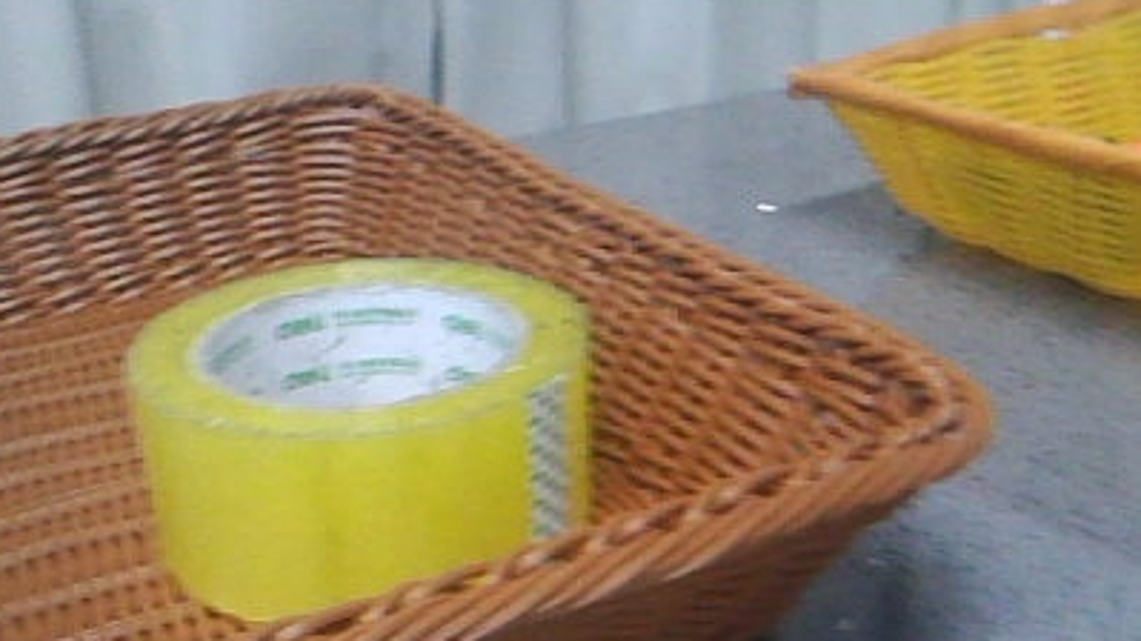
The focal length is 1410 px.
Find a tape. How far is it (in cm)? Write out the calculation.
Location: (358, 424)
Endpoints: (148, 470), (588, 382)
Span in the image = sqrt((588 - 148)**2 + (470 - 382)**2) = 449 px
True span ~ 10.1 cm
Depth = focal length * true span / span in the image = 1410 * 10.1 / 449 = 31.7 cm
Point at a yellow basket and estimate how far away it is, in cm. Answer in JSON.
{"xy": [996, 124], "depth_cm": 46.6}
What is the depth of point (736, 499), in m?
0.26
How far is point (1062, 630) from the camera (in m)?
0.33
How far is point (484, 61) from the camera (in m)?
0.69
